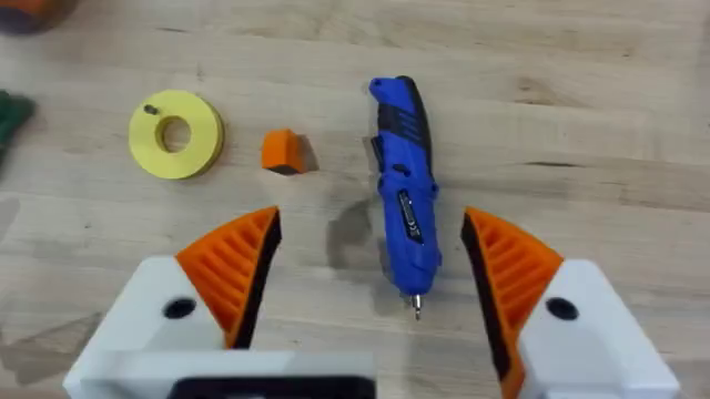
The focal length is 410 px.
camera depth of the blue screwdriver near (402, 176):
0.372 m
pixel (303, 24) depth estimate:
0.418 m
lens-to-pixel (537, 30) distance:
0.412 m
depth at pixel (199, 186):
0.417 m
